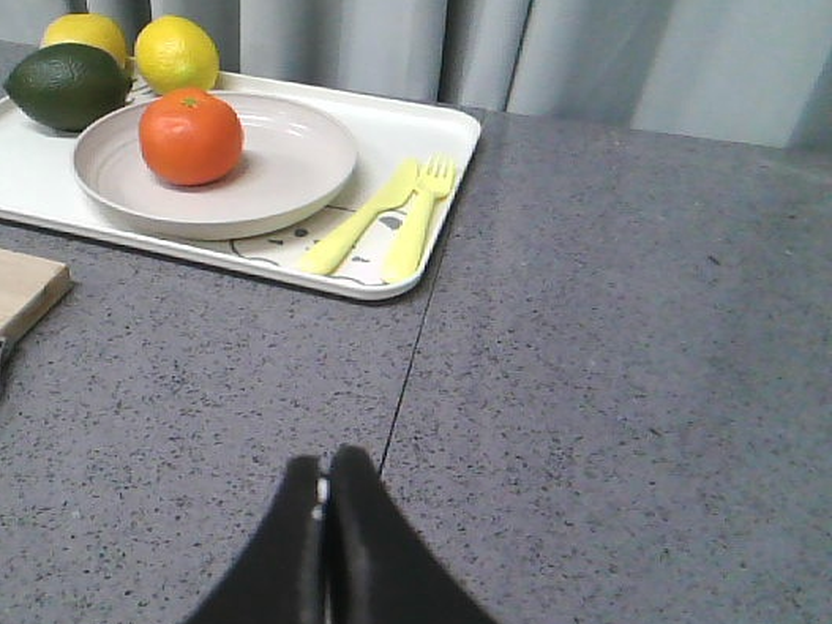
1. Planning a pinch grasp: is the orange at (x=188, y=130) narrower than the 3 centimetres finger gap? Write 1 for yes and 0 for no.
0
2. Distance, the tray at (x=2, y=166) to the orange at (x=188, y=130), in cm? Digits only.
15.5
3. From this vantage point, how far off is the tray, in cm? Digits only.
57.1
